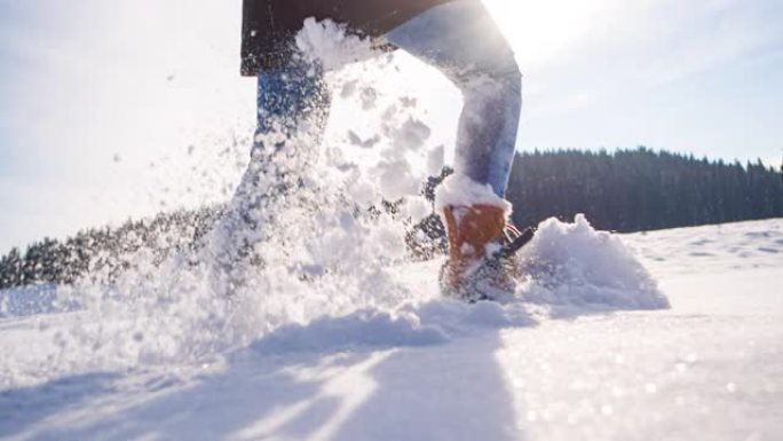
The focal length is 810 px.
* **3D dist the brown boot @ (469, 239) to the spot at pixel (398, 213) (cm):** 29
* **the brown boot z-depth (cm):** 185
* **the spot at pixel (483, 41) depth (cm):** 192
